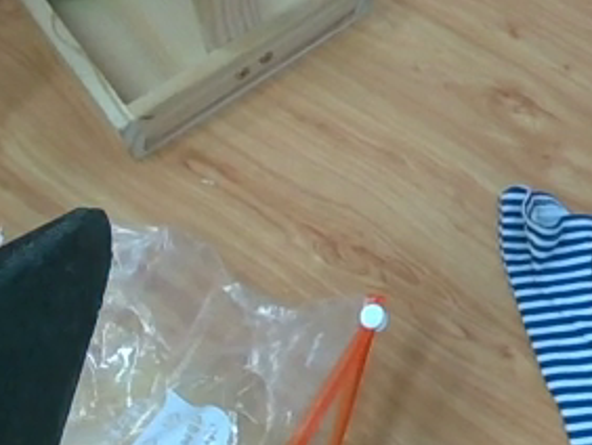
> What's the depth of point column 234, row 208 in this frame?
Its depth is about 639 mm.
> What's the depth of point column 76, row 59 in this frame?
Its depth is about 639 mm.
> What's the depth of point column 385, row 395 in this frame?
Its depth is about 577 mm.
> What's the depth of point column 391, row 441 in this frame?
Its depth is about 565 mm.
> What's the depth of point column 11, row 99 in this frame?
Its depth is about 692 mm.
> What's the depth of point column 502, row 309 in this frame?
Its depth is about 593 mm.
